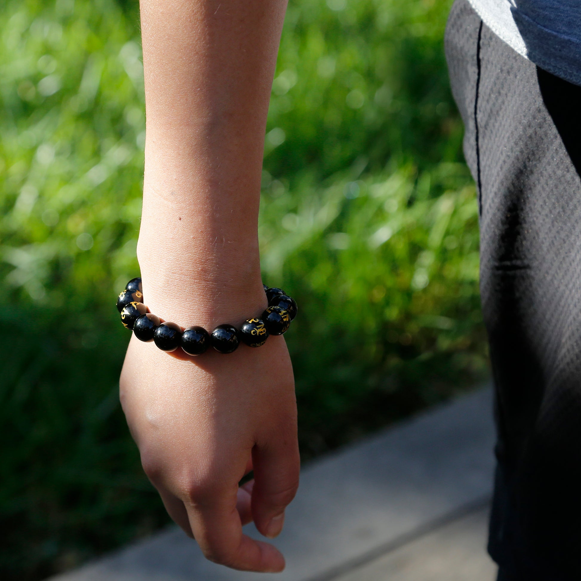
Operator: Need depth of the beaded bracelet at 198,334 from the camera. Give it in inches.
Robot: roughly 16.0 inches
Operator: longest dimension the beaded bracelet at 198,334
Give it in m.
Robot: roughly 0.073 metres
